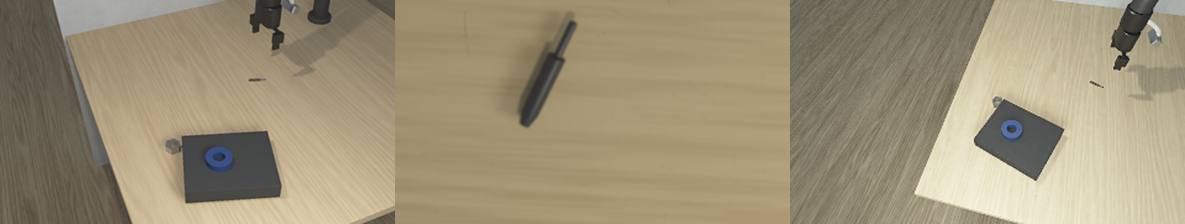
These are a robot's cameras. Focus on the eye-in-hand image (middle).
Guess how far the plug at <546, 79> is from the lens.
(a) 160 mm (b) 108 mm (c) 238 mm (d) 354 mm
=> (c) 238 mm
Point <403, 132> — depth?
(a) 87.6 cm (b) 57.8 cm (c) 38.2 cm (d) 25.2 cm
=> (d) 25.2 cm
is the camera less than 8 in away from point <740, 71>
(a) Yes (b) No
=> (b) No
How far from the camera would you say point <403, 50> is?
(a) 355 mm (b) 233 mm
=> (b) 233 mm
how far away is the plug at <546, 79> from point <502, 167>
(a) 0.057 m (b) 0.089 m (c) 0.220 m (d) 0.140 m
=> (a) 0.057 m
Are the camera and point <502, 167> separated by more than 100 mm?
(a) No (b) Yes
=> (b) Yes
